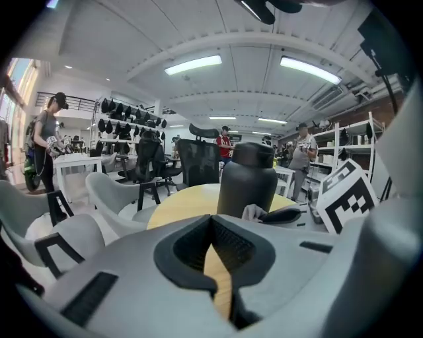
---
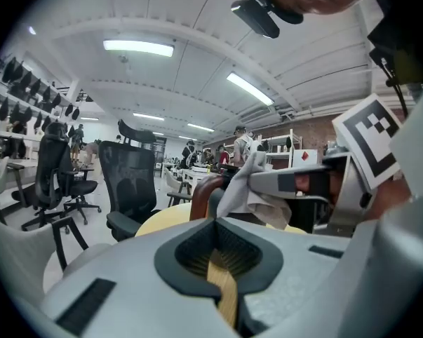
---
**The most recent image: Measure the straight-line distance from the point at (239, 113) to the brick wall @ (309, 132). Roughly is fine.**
7 feet.

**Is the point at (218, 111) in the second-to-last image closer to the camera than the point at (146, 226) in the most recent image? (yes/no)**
No.

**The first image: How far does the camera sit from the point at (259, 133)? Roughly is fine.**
16 feet.

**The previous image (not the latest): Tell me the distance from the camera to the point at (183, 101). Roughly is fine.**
11 feet.

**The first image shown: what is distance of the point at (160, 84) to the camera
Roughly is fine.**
8 feet.

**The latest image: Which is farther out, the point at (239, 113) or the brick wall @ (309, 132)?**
The point at (239, 113).

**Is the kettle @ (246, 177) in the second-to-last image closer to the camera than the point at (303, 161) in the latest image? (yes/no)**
Yes.

